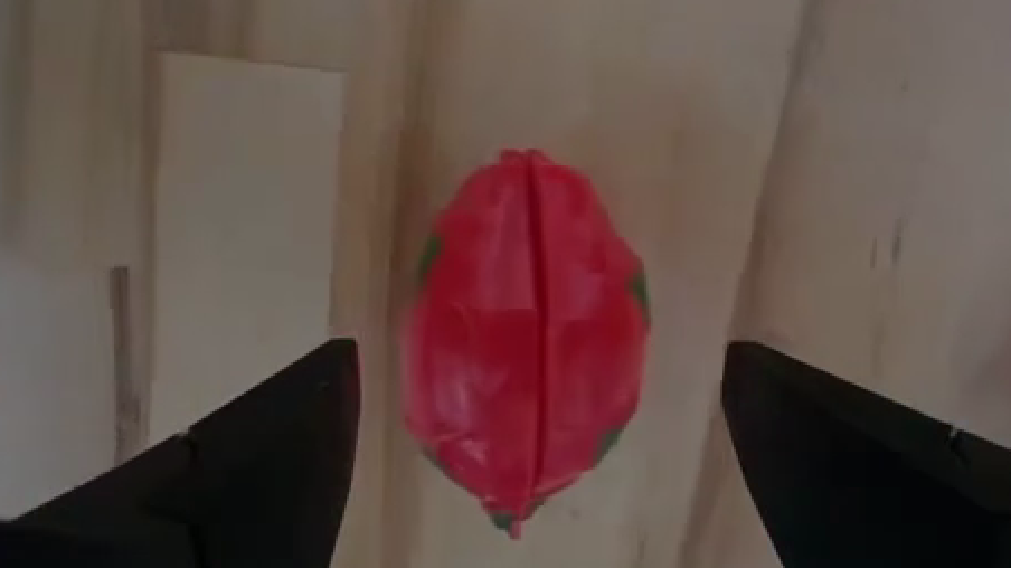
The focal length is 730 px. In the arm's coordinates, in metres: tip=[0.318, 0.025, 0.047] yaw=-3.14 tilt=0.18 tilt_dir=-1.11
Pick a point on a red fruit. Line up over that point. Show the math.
Red fruit: at (528, 336)
Where the gripper would land: (543, 363)
Offset right in the picture ≈ -0.003 m
Offset up in the picture ≈ 0.005 m
Picture right, in the arm's axes = (cos(yaw), sin(yaw)) = (cos(-3.14), sin(-3.14)) = (-1.000, -0.002)
Picture up, in the arm's axes = (-sin(yaw), cos(yaw)) = (0.002, -1.000)
Move = offset right × picture right + offset up × picture up = -0.003 × (-1.000, -0.002) + 0.005 × (0.002, -1.000) = (0.003, -0.005) m
New position = tip + move = (0.318, 0.025) + (0.003, -0.005) = (0.321, 0.020) m
Distance to move = √(0.003² + (-0.005)²) = 0.006 m
Lined up before the move (within 0.02 m)? 0.006 < 0.02, so yes
